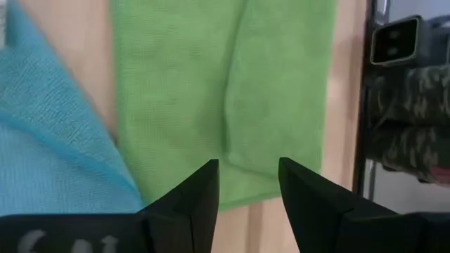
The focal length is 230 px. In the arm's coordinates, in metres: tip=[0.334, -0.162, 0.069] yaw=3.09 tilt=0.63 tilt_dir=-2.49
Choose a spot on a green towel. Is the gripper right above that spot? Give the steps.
Green towel: at (221, 60)
Where the gripper would land: (194, 157)
Gap right in the image ~ 0.020 m
Gap up in the image ~ 0.077 m
Image right, in the arm's axes = (cos(yaw), sin(yaw)) = (cos(3.09), sin(3.09)) = (-0.999, 0.052)
Image up, in the arm's axes = (-sin(yaw), cos(yaw)) = (-0.052, -0.999)
Move = gap right * image right + gap up * image up = 0.020 * (-0.999, 0.052) + 0.077 * (-0.052, -0.999) = (-0.024, -0.076) m
New position = tip + move = (0.334, -0.162) + (-0.024, -0.076) = (0.310, -0.238) m
Length of the move = sqrt((-0.024)**2 + (-0.076)**2) = 0.080 m
Lined up (within 0.02 m)? 0.080 >= 0.02, so no
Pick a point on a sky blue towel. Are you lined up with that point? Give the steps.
Sky blue towel: at (65, 175)
Where the gripper would land: (194, 157)
Gap right in the image ~ -0.082 m
Gap up in the image ~ -0.007 m
Image right, in the arm's axes = (cos(yaw), sin(yaw)) = (cos(3.09), sin(3.09)) = (-0.999, 0.052)
Image up, in the arm's axes = (-sin(yaw), cos(yaw)) = (-0.052, -0.999)
Move = gap right * image right + gap up * image up = -0.082 * (-0.999, 0.052) + (-0.007) * (-0.052, -0.999) = (0.082, 0.003) m
New position = tip + move = (0.334, -0.162) + (0.082, 0.003) = (0.416, -0.159) m
Length of the move = sqrt(0.082**2 + 0.003**2) = 0.082 m
Lined up (within 0.02 m)? 0.082 >= 0.02, so no
